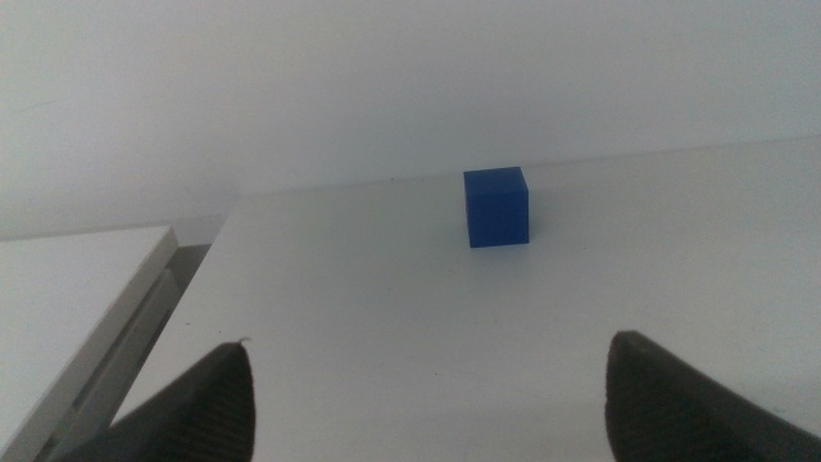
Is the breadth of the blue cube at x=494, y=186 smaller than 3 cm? no
